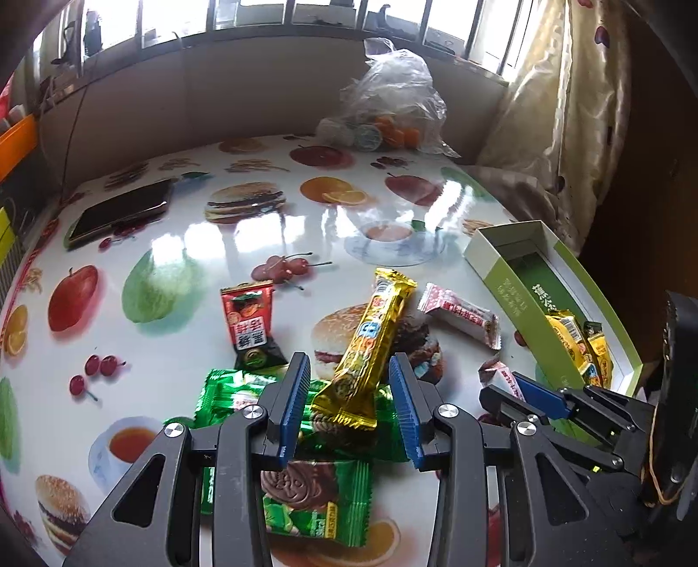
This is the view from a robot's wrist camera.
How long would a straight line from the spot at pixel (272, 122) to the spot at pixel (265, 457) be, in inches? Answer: 20.2 in
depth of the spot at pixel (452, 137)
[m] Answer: 0.562 m
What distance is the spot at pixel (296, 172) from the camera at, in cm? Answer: 32.7 cm
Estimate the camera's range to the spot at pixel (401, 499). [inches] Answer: 4.9 in
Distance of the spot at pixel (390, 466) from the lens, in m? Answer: 0.137 m
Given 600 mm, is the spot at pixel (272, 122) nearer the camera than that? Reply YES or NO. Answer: YES
